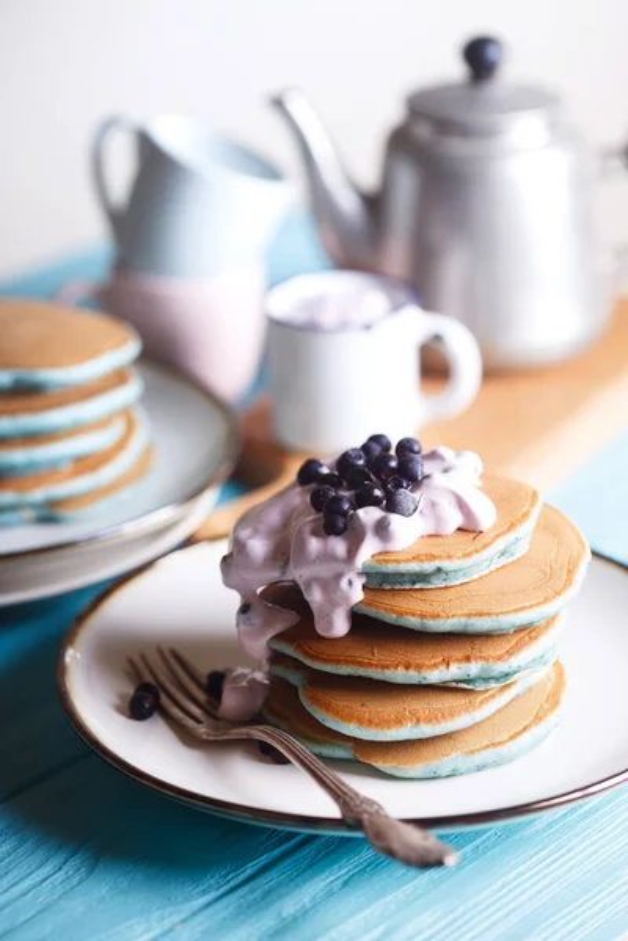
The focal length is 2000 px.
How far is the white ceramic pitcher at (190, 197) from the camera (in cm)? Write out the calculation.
Endpoints: (97, 193), (290, 193)
Real size ≈ 10.5 cm
Apparent size = 290 − 97 = 193 px
Depth = focal length × real size / apparent size = 2000 × 10.5 / 193 = 108.8 cm
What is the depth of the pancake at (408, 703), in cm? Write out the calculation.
Endpoints: (271, 666), (544, 673)
Real size ≈ 10.3 cm
Apparent size = √((544 − 271)² + (673 − 666)²) = 273 px
Depth = focal length × real size / apparent size = 2000 × 10.3 / 273 = 75.5 cm
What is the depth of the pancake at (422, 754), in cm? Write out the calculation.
Endpoints: (265, 715), (563, 699)
Real size ≈ 11.4 cm
Apparent size = √((563 − 265)² + (715 − 699)²) = 298 px
Depth = focal length × real size / apparent size = 2000 × 11.4 / 298 = 76.5 cm
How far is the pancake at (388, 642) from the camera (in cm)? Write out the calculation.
Endpoints: (263, 593), (556, 627)
Real size ≈ 11.2 cm
Apparent size = √((556 − 263)² + (627 − 593)²) = 295 px
Depth = focal length × real size / apparent size = 2000 × 11.2 / 295 = 75.9 cm
